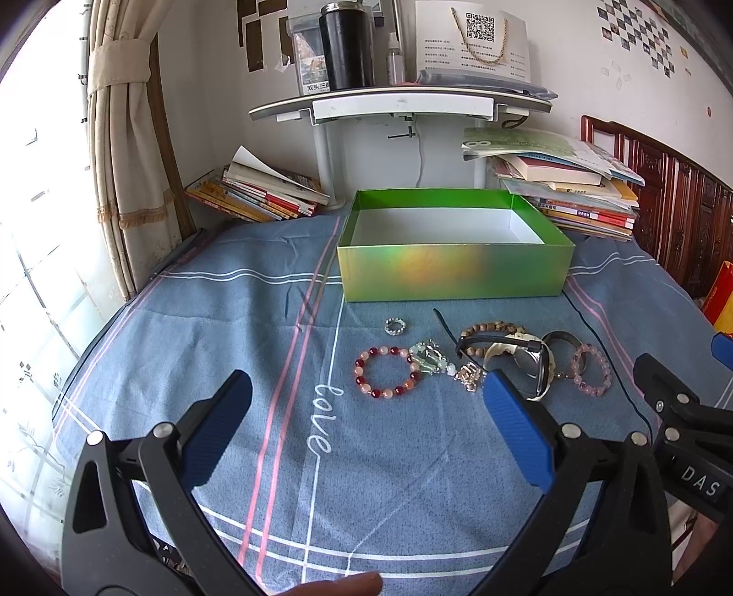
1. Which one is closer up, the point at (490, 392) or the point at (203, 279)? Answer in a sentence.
Of the point at (203, 279) and the point at (490, 392), the one nearer the lens is the point at (490, 392).
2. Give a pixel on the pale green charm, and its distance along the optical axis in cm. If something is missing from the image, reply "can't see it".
(428, 357), 24.7 cm
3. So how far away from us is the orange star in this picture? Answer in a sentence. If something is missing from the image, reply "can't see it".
can't see it
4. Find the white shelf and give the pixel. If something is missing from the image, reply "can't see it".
(398, 104)
